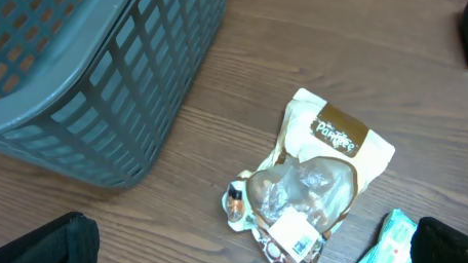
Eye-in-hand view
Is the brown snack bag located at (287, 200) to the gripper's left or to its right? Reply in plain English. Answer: right
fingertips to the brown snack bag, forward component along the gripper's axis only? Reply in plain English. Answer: Something like 23 cm.
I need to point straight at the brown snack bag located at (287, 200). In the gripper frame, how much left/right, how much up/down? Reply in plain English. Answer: Shift 4 cm to the right and 19 cm down.
